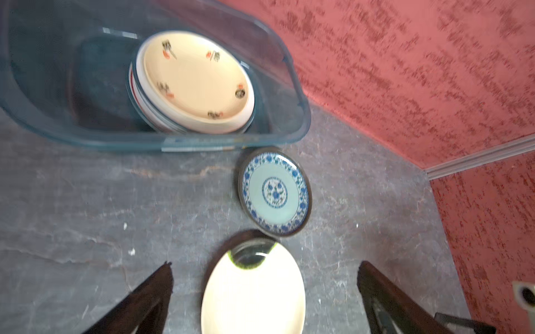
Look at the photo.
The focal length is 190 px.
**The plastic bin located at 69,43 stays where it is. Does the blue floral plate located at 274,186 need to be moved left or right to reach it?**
Left

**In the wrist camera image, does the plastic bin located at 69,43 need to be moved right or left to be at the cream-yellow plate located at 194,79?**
Right

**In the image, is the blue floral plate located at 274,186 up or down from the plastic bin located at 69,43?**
Down

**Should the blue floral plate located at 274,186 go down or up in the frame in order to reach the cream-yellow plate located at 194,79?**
Up

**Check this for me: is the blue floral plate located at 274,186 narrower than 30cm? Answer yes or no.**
Yes

